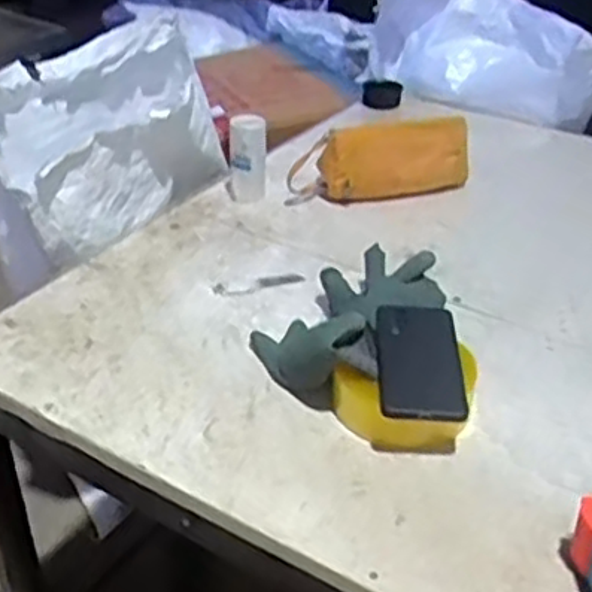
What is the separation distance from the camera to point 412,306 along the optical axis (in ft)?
2.93

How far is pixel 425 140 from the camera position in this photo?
1.23 meters

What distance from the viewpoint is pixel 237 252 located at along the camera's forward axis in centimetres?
107.0

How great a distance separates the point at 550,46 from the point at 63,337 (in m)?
1.29

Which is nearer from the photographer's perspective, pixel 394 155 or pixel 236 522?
pixel 236 522

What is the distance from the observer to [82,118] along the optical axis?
1.29 metres

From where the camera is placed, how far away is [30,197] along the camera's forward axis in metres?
1.02

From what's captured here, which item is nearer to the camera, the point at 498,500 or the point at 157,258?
the point at 498,500

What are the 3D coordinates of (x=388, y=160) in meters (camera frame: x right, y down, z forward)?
(0.131, -0.192, 1.197)

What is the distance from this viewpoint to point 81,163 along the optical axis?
1035 millimetres

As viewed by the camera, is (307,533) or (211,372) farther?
(211,372)

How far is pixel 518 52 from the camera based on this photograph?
5.769 feet

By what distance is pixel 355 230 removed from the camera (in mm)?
1174

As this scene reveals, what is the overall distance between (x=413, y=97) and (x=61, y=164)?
0.88m

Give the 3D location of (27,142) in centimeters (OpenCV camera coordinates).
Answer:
(-38.4, -22.0, 122.1)

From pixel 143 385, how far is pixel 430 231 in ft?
1.84

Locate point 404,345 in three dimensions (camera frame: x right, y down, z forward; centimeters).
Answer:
(10.5, 4.7, 81.6)

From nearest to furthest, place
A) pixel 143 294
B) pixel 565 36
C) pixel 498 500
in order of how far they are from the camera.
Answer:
pixel 498 500, pixel 143 294, pixel 565 36

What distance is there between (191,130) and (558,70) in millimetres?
905

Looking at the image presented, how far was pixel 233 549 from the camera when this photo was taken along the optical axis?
717 mm

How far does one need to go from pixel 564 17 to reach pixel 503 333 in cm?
115.4

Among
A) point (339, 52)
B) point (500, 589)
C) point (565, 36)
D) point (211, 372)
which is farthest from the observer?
point (339, 52)

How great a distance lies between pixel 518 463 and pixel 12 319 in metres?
0.55
